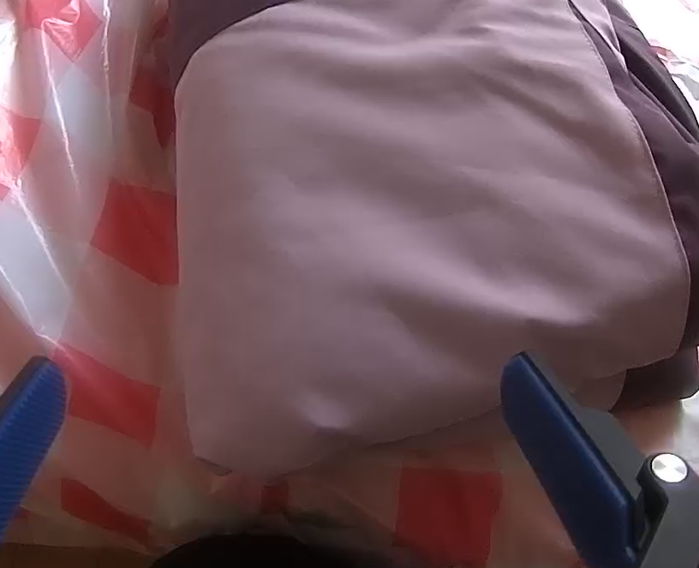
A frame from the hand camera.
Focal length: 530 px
Q: Depth reading at pixel (x=32, y=43)?
A: 0.254 m
Q: What distance is pixel (x=71, y=366) from the camera at?
A: 0.217 m
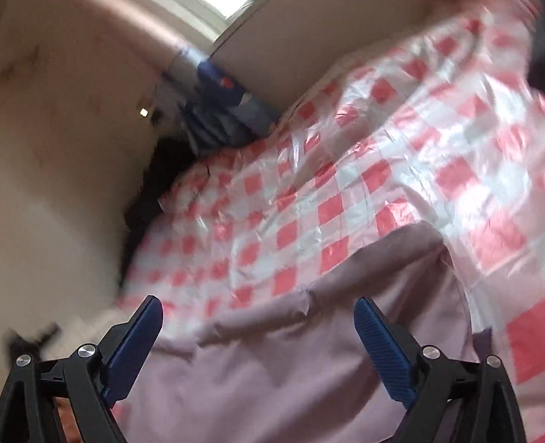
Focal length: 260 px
Q: Depth reading at pixel (x=460, y=217)?
A: 0.239 m
Q: What distance is pixel (x=439, y=323) from the camera at?
A: 0.188 m
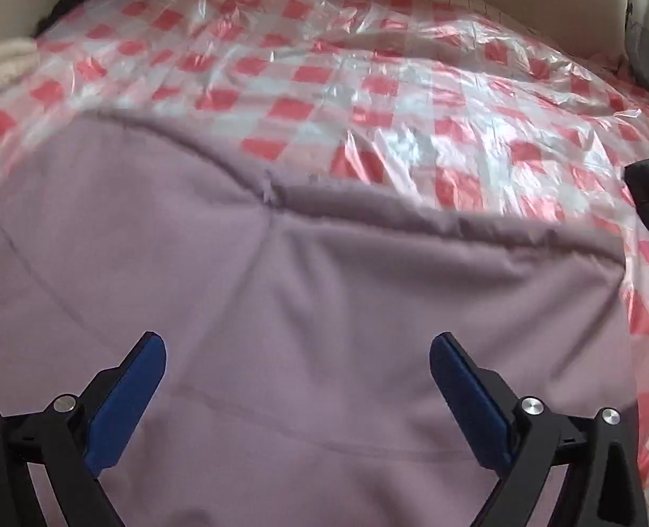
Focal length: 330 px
Q: Depth reading at pixel (x=347, y=430)?
A: 0.137 m
Q: What distance is pixel (x=417, y=311) from the camera at?
A: 0.165 m
